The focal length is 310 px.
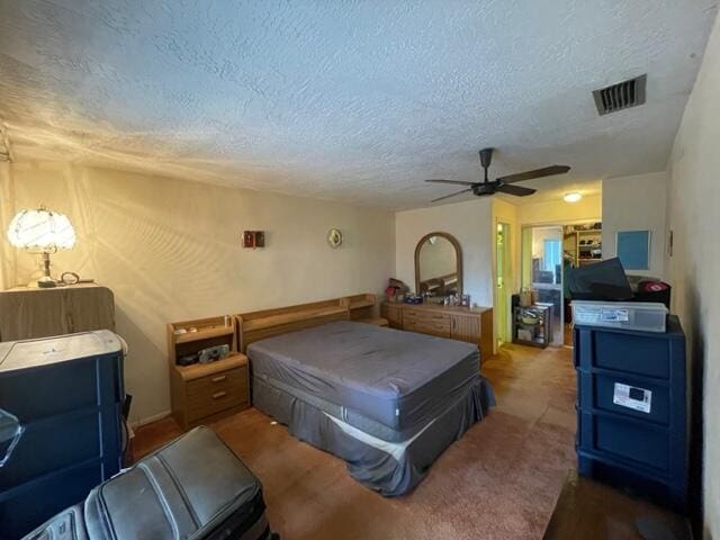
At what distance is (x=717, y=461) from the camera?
1.02 m

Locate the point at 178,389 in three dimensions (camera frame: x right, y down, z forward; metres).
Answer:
(-1.79, 1.18, 3.01)

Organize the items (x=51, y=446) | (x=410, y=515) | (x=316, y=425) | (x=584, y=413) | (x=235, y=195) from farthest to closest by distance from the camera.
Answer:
1. (x=235, y=195)
2. (x=316, y=425)
3. (x=410, y=515)
4. (x=584, y=413)
5. (x=51, y=446)

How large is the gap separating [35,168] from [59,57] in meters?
1.86

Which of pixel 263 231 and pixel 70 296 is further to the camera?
pixel 263 231

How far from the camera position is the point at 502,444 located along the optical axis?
2596 millimetres

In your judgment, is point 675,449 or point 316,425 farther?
point 316,425

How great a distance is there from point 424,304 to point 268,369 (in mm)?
2967

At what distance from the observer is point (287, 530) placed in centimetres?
183

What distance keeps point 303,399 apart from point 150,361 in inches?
65.6

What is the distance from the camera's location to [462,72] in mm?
1476

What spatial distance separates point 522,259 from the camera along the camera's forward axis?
565 centimetres

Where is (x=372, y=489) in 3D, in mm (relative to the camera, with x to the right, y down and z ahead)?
(90, 1529, 2121)

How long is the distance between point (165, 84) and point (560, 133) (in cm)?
253

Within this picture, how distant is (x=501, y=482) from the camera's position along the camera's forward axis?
2.18m

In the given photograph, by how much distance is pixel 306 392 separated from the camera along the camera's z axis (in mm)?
2760

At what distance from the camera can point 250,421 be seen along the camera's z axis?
307cm

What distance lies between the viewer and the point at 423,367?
103 inches

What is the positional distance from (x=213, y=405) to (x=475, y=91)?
3.41 meters

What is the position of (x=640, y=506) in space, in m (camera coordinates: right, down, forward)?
(1.11, 0.93, 1.20)

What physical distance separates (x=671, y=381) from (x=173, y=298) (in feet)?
12.5

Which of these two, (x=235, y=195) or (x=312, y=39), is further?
(x=235, y=195)

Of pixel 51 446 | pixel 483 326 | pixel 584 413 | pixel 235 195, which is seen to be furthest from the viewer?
pixel 483 326
